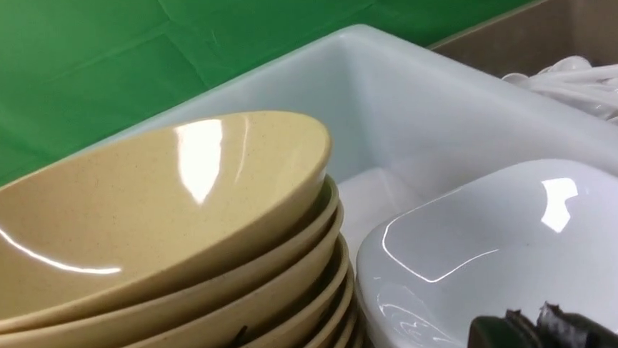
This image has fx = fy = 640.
Prompt: In this image, is the surface at x=446, y=225 over 21 cm away from the camera?
Response: yes

Prompt: Do you have the plates in sight?
Response: yes

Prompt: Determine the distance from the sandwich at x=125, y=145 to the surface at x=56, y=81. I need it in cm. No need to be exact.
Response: sandwich not visible

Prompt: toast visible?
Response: no

Prompt: Give the depth of the surface at x=242, y=121 relative to the camera. I need it in cm. No need to be exact.
Response: 38

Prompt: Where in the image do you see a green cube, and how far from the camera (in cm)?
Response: no green cube in this image

